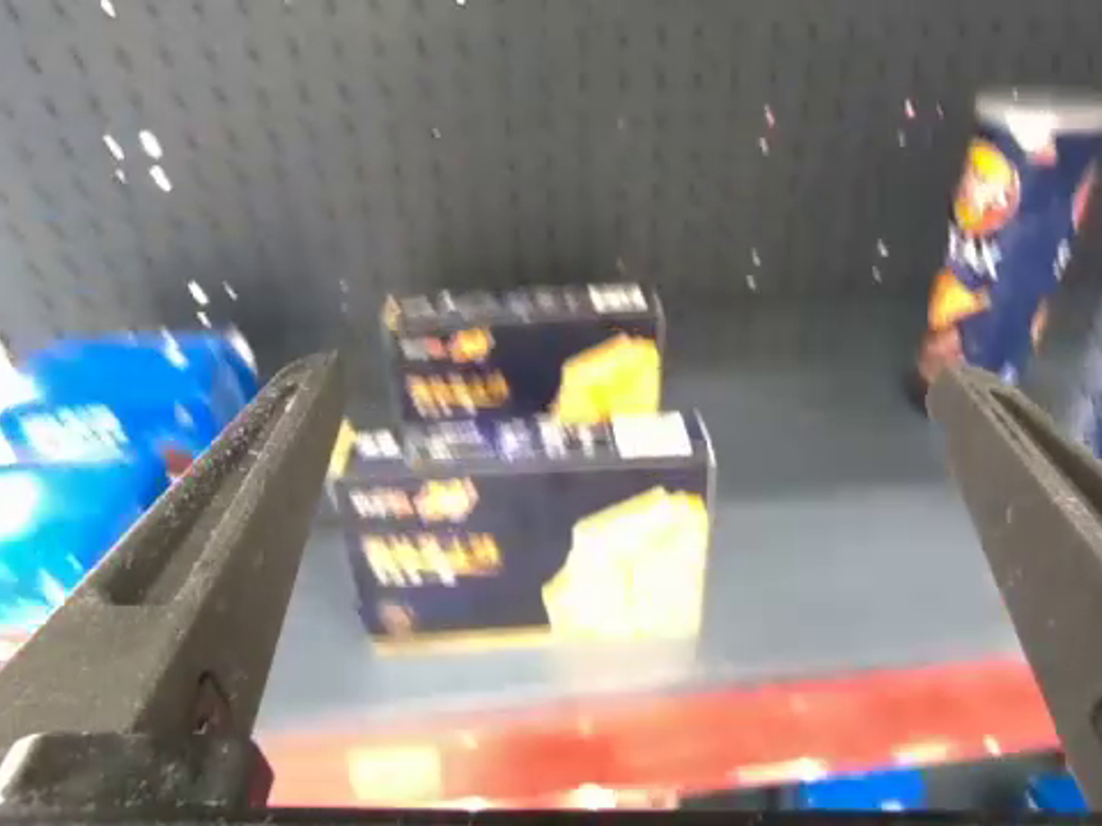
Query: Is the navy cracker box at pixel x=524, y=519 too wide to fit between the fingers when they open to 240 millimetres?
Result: Nope
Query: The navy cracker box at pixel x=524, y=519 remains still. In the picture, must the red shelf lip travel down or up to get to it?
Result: up
